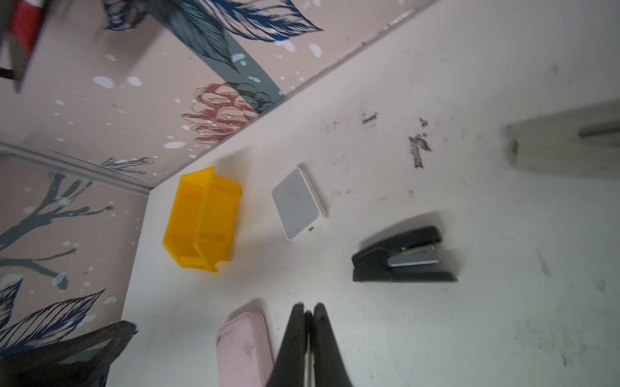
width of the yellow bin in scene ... 0.14 m
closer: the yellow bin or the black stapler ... The black stapler
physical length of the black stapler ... 0.09 m
